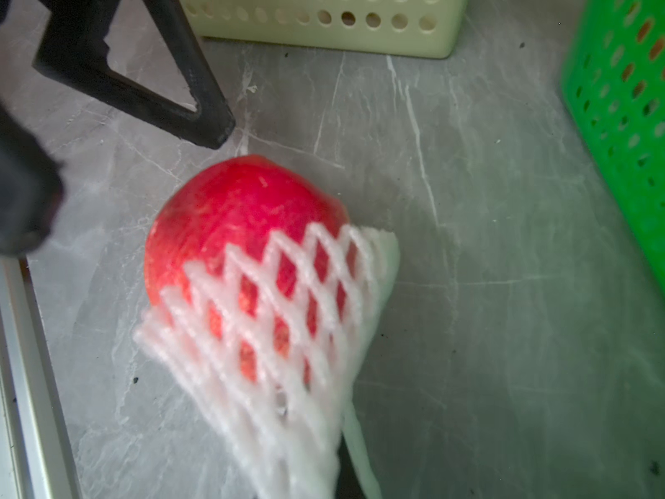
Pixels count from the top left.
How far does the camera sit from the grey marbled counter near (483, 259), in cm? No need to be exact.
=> 14 cm
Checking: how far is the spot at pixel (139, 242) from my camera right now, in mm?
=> 171 mm
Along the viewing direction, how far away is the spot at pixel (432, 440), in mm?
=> 120 mm
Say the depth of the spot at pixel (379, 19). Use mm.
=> 157 mm
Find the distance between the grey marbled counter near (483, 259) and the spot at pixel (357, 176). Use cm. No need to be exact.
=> 7 cm
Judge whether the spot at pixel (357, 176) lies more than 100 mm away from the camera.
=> yes
